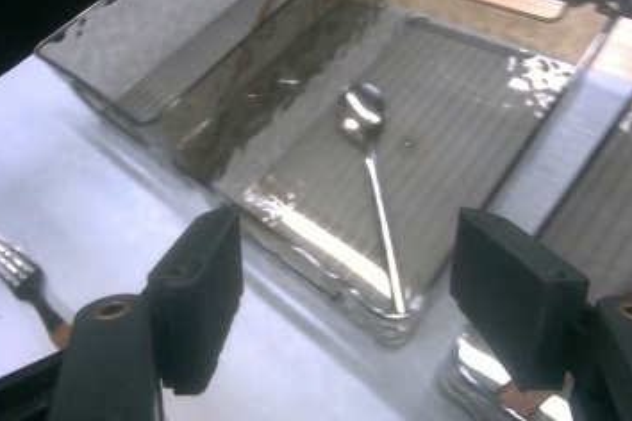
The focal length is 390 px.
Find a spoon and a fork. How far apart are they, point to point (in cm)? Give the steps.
Spoon: pixel (361, 100), depth ≈ 28.4 cm
Fork: pixel (4, 255), depth ≈ 29.2 cm
Gap in the image plane ≈ 29.3 cm
Depth gap = 29.2 - 28.4 = 0.8 cm
Straight-line distance = sqrt(gap in the image plane^2 + depth gap^2) = sqrt(29.3^2 + 0.8^2) = 29.3 cm
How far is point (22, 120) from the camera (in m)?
0.376
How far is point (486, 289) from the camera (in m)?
0.085
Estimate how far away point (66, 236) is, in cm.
29.8
